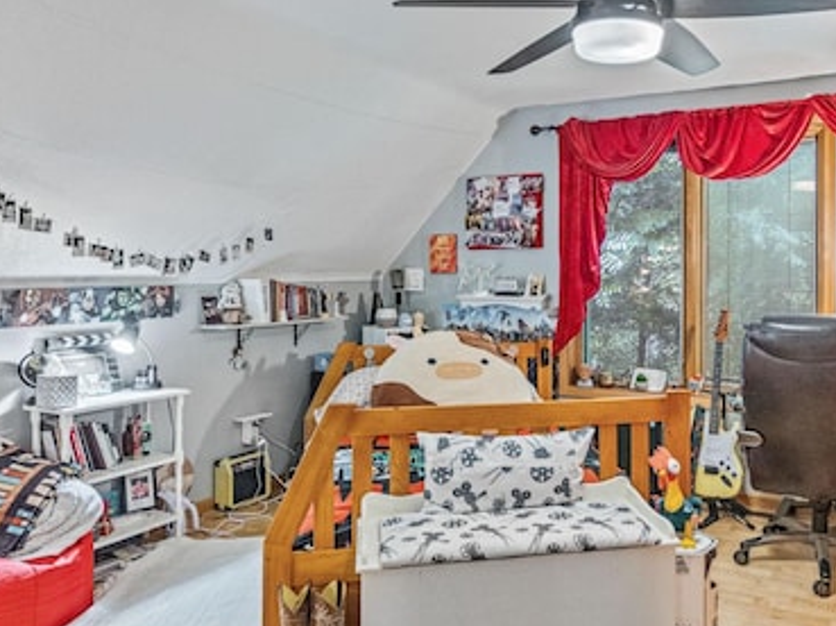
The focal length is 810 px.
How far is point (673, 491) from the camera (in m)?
2.719
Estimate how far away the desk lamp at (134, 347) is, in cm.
403.1
